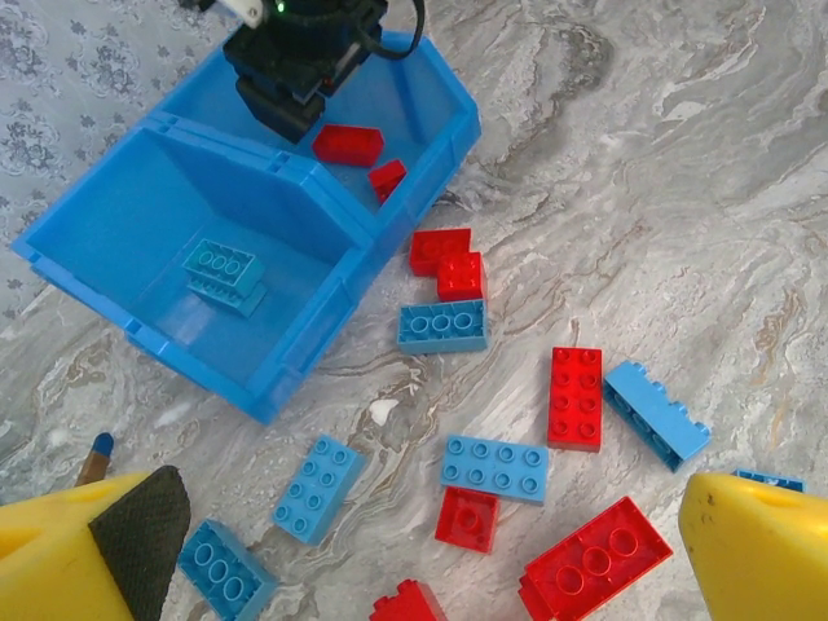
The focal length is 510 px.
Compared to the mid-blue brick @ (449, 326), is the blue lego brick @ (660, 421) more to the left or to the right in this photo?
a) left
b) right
b
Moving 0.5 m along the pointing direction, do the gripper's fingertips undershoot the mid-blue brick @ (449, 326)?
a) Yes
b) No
b
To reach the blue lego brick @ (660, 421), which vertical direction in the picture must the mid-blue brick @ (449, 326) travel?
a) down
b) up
a
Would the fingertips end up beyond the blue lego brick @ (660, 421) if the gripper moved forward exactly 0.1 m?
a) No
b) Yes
a
